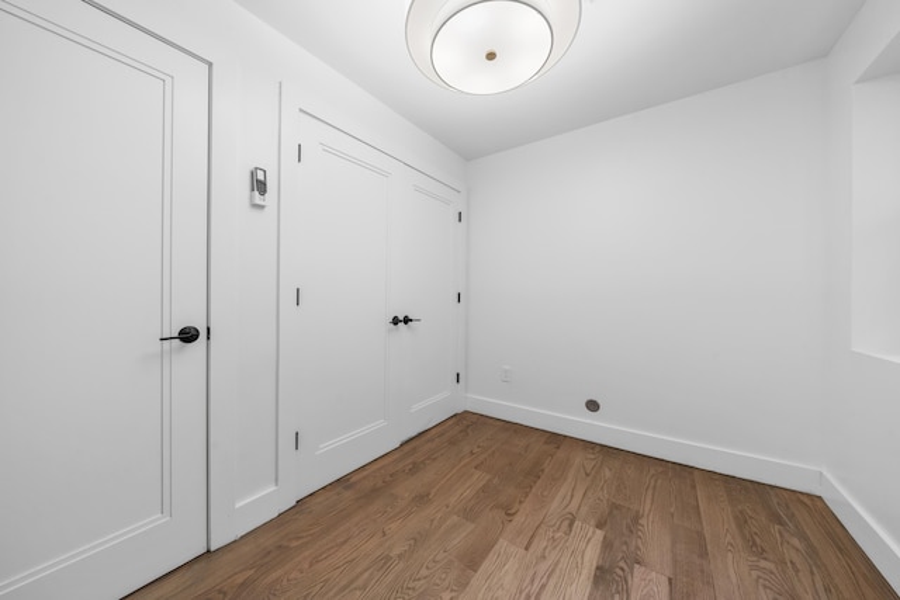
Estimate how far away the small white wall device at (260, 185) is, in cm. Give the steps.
Endpoints: (259, 166), (259, 207)
Real size: about 19.7 cm
Size in pixels = 207 - 166 = 41 px
Focal length: about 310 px
Distance = focal length * real size / size in pixels = 310 * 19.7 / 41 = 149.0 cm
